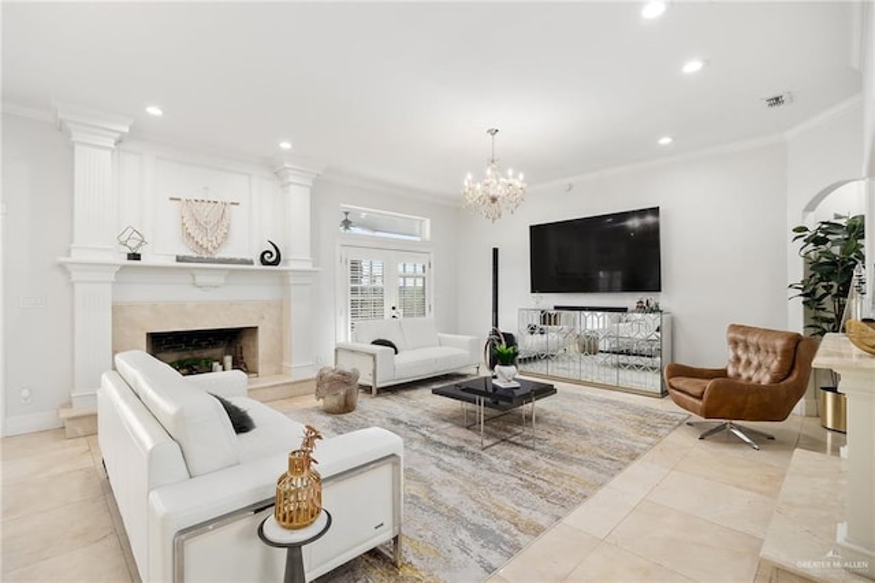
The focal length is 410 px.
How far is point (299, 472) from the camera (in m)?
1.48
